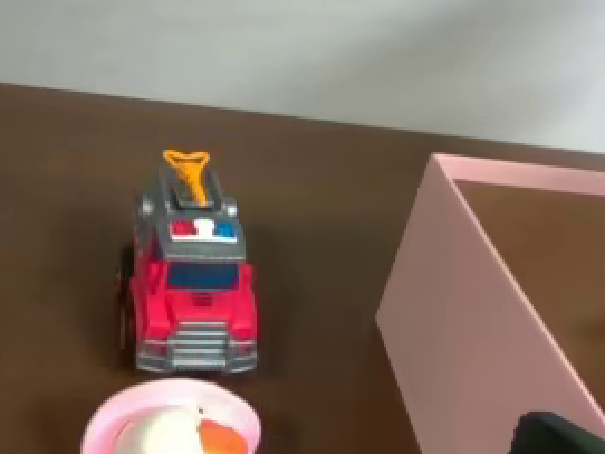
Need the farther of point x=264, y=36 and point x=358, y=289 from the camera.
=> Point x=264, y=36, it's more distant.
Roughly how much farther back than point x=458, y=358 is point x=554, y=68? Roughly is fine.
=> Estimated 13 inches.
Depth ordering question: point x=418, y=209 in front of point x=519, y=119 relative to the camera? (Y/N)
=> Y
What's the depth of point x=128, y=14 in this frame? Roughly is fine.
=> Close to 23 inches.
